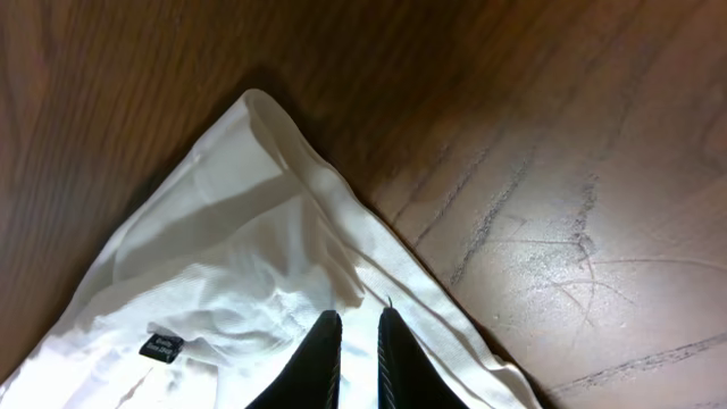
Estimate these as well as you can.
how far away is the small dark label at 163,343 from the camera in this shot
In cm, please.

Approx. 16.2 cm

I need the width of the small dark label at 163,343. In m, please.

Approx. 0.015 m

